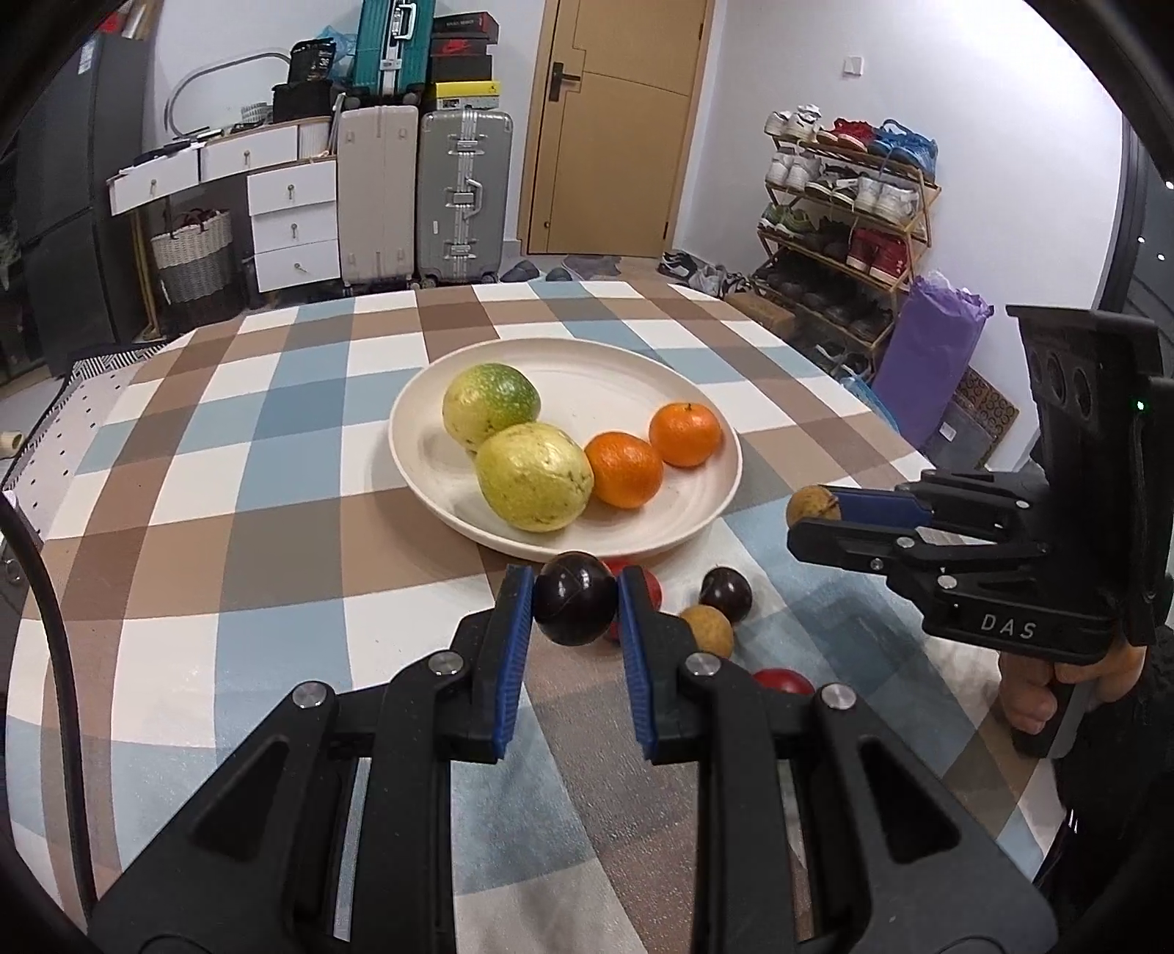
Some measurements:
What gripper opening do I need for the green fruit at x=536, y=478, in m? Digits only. 0.057
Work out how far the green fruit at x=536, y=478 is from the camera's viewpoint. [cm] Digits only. 22.3
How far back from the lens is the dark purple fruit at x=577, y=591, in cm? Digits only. 12.2
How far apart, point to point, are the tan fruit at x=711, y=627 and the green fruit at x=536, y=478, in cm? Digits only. 11.1
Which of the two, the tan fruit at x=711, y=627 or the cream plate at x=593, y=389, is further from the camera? cream plate
